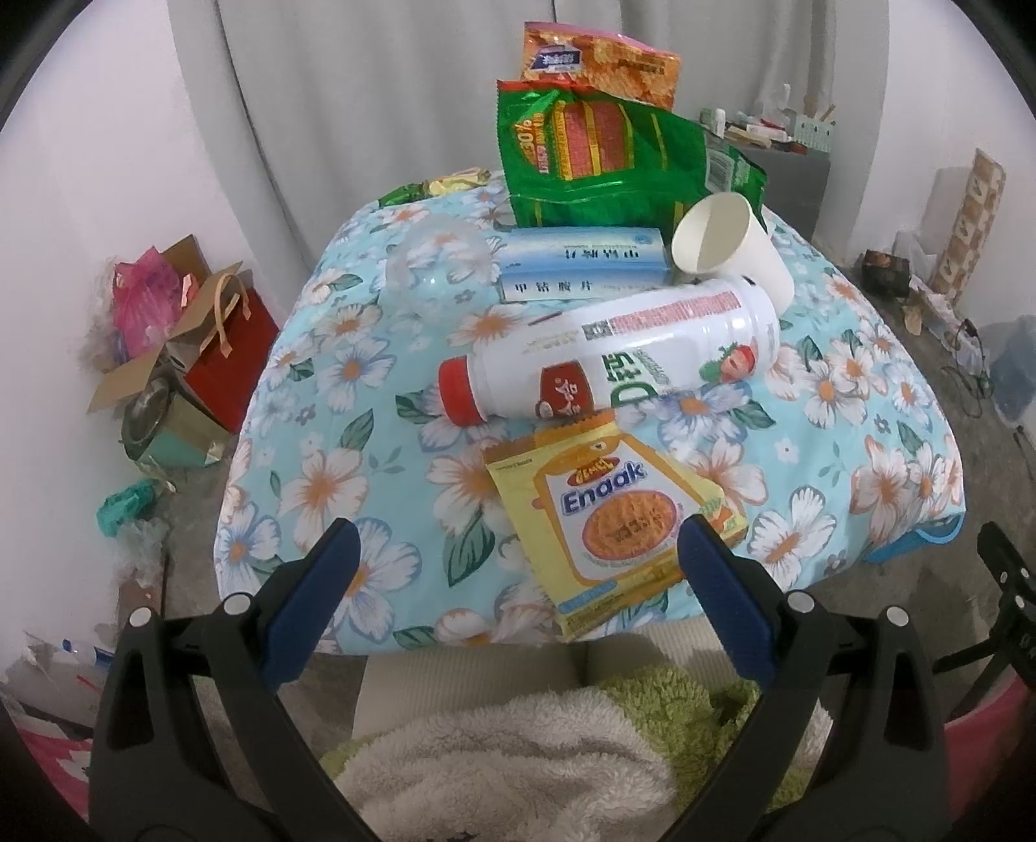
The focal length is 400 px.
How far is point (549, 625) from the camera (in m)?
0.162
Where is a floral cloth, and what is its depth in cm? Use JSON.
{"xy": [836, 448], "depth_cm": 18.6}
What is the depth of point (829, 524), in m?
0.166
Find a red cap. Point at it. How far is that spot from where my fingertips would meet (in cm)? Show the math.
Where the fingertips would meet: at (518, 518), depth ≈ 13.1 cm
Red cap: at (454, 384), depth ≈ 21.4 cm
Forward = object depth - fingertip depth = 21.4 - 13.1 = 8.3 cm
Right of the fingertips ≈ -3.5 cm
Down from the fingertips ≈ -5.1 cm
Distance = √(forward² + right² + down²) = √(8.3² + (-3.5)² + (-5.1)²) = 10.4 cm
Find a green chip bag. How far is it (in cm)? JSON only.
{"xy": [588, 156], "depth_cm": 25.7}
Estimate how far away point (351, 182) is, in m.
0.963
